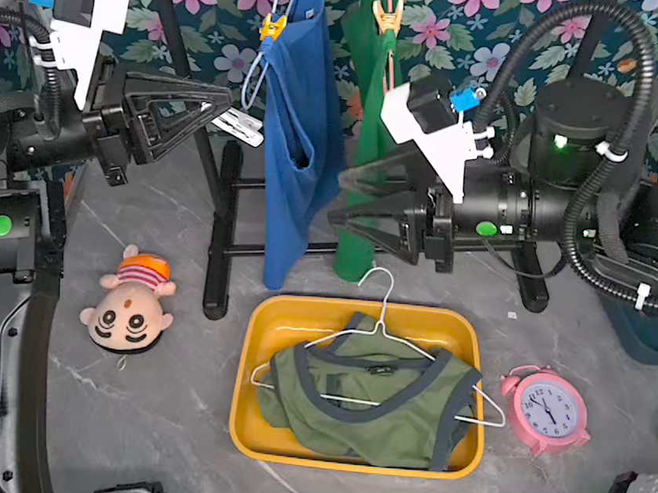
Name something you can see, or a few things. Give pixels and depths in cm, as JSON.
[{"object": "yellow clothespin", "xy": [271, 27], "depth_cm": 58.8}]
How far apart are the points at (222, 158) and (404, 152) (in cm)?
75.5
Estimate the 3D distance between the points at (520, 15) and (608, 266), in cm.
76.8
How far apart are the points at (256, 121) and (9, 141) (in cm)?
18.7
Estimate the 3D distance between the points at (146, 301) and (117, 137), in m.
0.56
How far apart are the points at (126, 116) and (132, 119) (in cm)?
0.6
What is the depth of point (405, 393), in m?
0.80
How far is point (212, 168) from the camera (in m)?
0.96
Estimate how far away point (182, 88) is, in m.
0.44
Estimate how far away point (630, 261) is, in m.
0.38
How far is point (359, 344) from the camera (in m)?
0.88
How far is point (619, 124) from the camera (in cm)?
35.2
